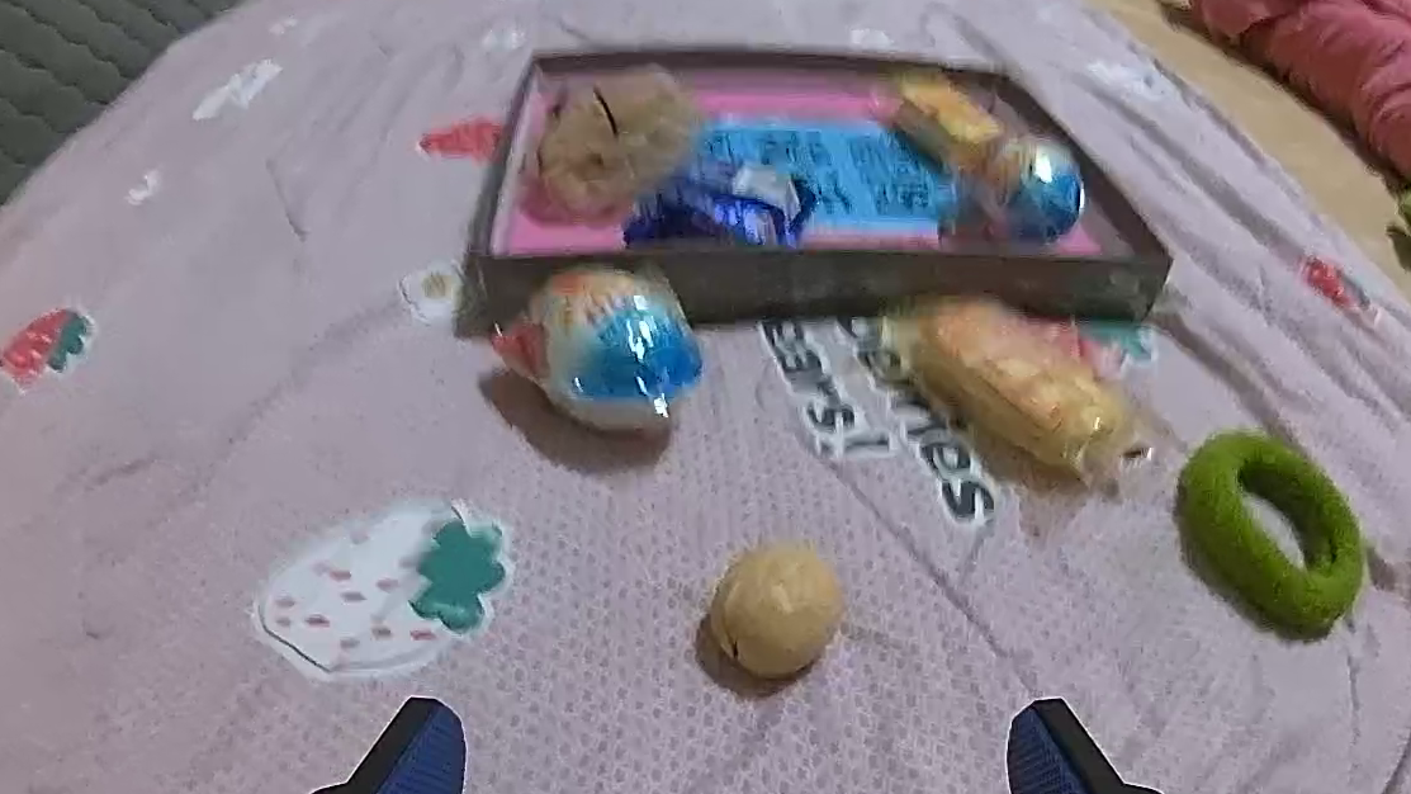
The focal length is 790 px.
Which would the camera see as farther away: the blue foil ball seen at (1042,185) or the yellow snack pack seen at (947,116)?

The yellow snack pack

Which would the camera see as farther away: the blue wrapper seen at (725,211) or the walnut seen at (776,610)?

The blue wrapper

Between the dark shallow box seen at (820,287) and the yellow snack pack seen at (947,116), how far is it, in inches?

Approximately 7.0 in

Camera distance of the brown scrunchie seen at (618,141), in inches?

Approximately 13.2 in

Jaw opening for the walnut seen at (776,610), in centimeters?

Approximately 3.2 cm

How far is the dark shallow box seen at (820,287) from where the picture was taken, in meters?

Approximately 0.304 m

